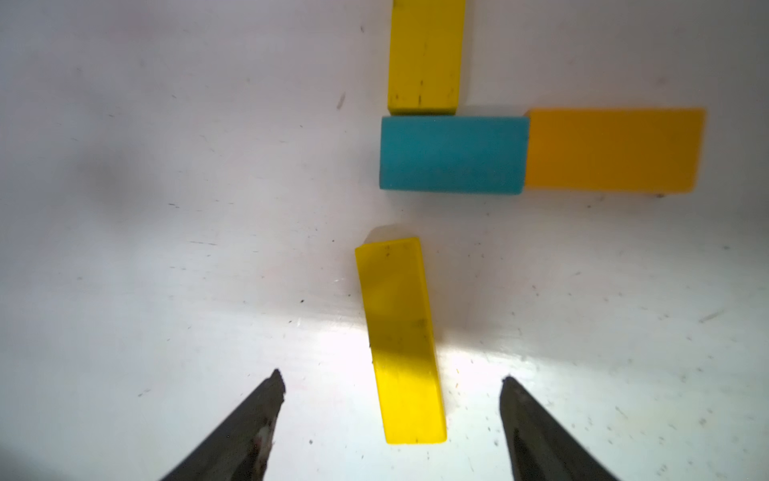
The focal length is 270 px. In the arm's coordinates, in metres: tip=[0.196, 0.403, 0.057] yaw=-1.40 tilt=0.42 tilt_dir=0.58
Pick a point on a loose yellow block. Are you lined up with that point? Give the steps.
Loose yellow block: pixel (398, 342)
Where the gripper would land: (395, 350)
Offset right in the picture ≈ 0.002 m
Offset up in the picture ≈ 0.005 m
Picture right, in the arm's axes = (cos(yaw), sin(yaw)) = (cos(-1.40), sin(-1.40)) = (0.170, -0.985)
Picture up, in the arm's axes = (-sin(yaw), cos(yaw)) = (0.985, 0.170)
Move = offset right · picture right + offset up · picture up = 0.002 · (0.170, -0.985) + 0.005 · (0.985, 0.170) = (0.005, -0.001) m
Goal = tip + move = (0.196, 0.403) + (0.005, -0.001) = (0.201, 0.402) m
Length of the move = √(0.005² + (-0.001)²) = 0.005 m
Lined up (within 0.02 m)? 0.005 < 0.02, so yes
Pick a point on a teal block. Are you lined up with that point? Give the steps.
Teal block: pixel (452, 154)
Where the gripper would land: (395, 350)
Offset right in the picture ≈ 0.023 m
Offset up in the picture ≈ 0.082 m
Picture right, in the arm's axes = (cos(yaw), sin(yaw)) = (cos(-1.40), sin(-1.40)) = (0.170, -0.985)
Picture up, in the arm's axes = (-sin(yaw), cos(yaw)) = (0.985, 0.170)
Move = offset right · picture right + offset up · picture up = 0.023 · (0.170, -0.985) + 0.082 · (0.985, 0.170) = (0.085, -0.009) m
Goal = tip + move = (0.196, 0.403) + (0.085, -0.009) = (0.281, 0.394) m
Length of the move = √(0.085² + (-0.009)²) = 0.085 m
Lined up (within 0.02 m)? 0.085 ≥ 0.02, so no
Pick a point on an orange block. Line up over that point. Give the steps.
Orange block: pixel (610, 150)
Where the gripper would land: (395, 350)
Offset right in the picture ≈ 0.083 m
Offset up in the picture ≈ 0.082 m
Picture right, in the arm's axes = (cos(yaw), sin(yaw)) = (cos(-1.40), sin(-1.40)) = (0.170, -0.985)
Picture up, in the arm's axes = (-sin(yaw), cos(yaw)) = (0.985, 0.170)
Move = offset right · picture right + offset up · picture up = 0.083 · (0.170, -0.985) + 0.082 · (0.985, 0.170) = (0.095, -0.068) m
Goal = tip + move = (0.196, 0.403) + (0.095, -0.068) = (0.291, 0.335) m
Length of the move = √(0.095² + (-0.068)²) = 0.117 m
Already lined up (within 0.02 m)? 0.117 ≥ 0.02, so no
